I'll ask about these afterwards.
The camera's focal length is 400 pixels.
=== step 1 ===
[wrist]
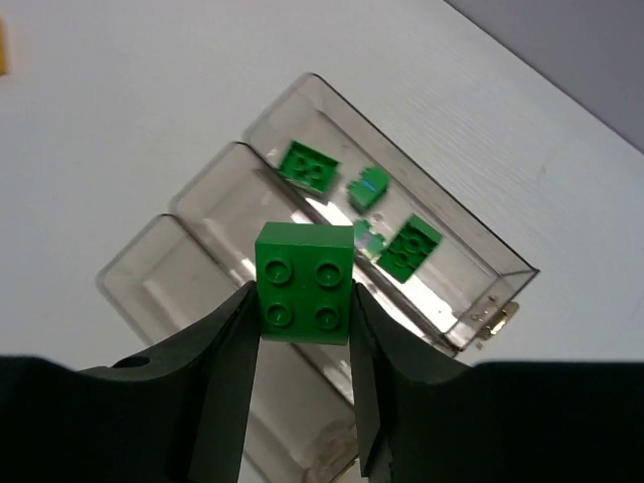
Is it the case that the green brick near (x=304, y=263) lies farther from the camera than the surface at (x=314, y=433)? no
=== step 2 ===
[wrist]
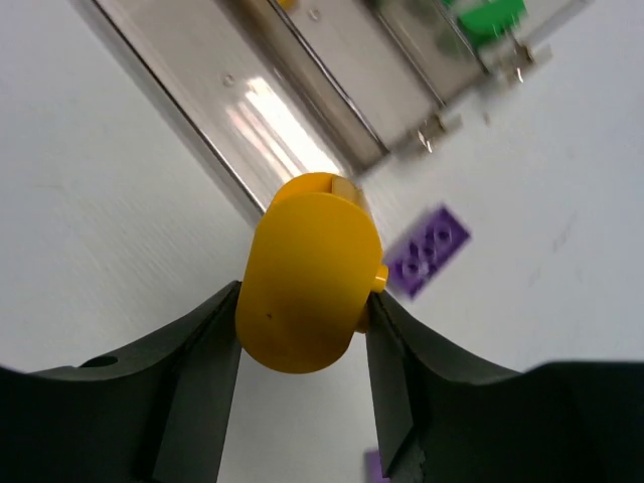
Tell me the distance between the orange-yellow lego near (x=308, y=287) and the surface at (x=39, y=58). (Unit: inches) 10.7 inches
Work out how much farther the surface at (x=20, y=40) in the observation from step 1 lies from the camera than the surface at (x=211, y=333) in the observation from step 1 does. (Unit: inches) 12.3 inches
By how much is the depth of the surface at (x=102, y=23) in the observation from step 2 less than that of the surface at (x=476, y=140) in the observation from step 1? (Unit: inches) 3.3 inches
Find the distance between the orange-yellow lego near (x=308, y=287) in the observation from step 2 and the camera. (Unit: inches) 4.6 inches
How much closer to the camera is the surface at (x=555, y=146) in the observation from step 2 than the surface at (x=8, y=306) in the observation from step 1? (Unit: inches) 2.6 inches
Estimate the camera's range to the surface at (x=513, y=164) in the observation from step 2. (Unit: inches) 11.8 inches
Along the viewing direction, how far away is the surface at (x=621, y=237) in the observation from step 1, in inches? 12.9 inches
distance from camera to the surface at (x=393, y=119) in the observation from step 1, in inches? 14.1 inches
